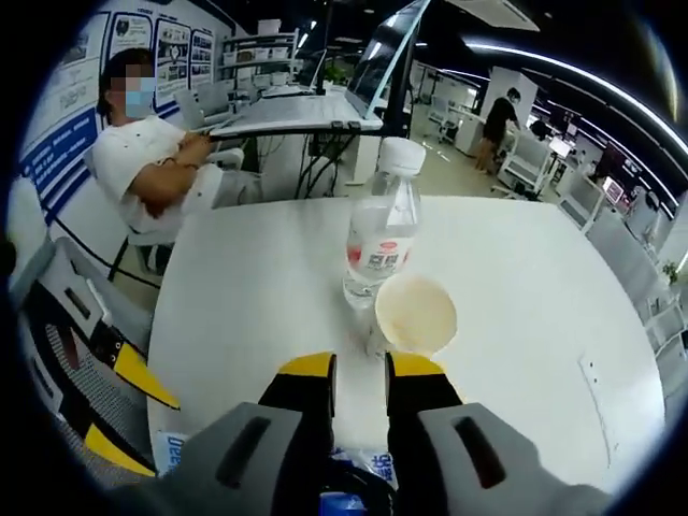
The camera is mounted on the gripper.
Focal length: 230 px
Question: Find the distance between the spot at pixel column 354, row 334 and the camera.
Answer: That's 224 mm.

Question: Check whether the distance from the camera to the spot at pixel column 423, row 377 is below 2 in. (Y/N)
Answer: N.

